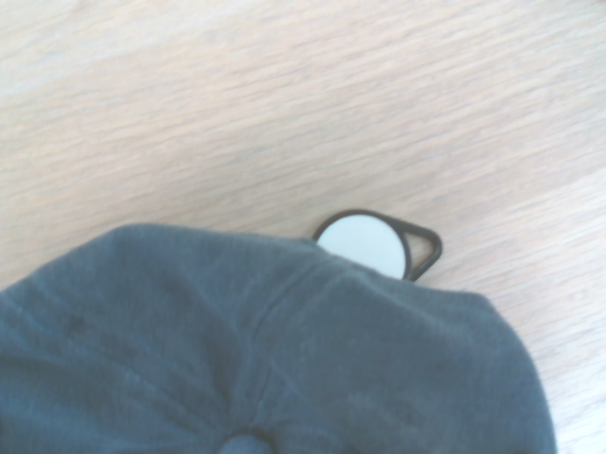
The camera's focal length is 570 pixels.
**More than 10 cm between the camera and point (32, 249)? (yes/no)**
Yes.

